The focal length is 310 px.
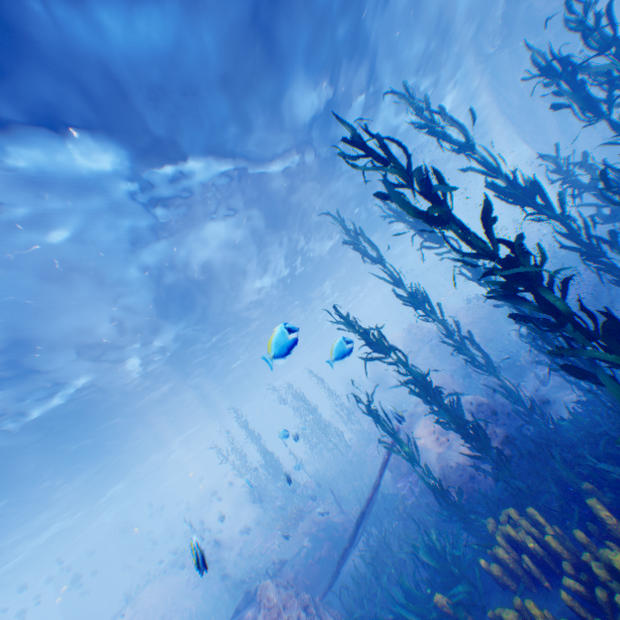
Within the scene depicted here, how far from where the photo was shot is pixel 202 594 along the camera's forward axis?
17.8 m

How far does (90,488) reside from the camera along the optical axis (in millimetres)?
28266

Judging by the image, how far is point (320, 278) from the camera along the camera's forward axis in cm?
2772

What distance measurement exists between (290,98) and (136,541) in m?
53.8

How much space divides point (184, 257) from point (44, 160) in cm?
606

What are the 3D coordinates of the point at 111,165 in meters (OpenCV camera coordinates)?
(-5.23, -3.83, 8.19)

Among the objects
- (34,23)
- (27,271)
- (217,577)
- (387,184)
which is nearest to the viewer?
(387,184)

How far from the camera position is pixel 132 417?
72.8ft

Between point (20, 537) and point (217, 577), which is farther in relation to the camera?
point (20, 537)

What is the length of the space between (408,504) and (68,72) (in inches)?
559

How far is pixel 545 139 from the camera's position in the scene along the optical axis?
73.8ft

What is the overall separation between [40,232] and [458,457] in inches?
505

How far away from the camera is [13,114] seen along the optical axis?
6.18 meters

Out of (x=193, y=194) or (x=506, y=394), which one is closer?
(x=506, y=394)

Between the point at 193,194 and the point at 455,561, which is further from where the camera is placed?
the point at 193,194

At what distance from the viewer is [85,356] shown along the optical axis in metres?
13.5

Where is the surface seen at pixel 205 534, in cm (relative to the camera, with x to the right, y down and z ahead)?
(-1413, 3043, 4206)

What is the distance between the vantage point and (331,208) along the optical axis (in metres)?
18.9

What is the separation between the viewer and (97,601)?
3556 cm

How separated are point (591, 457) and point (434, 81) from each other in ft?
59.0

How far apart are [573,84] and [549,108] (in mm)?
470

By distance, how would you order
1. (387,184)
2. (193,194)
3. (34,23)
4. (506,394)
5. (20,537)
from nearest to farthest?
(387,184), (34,23), (506,394), (193,194), (20,537)

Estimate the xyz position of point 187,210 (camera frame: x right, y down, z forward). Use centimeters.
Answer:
(-441, -357, 1116)
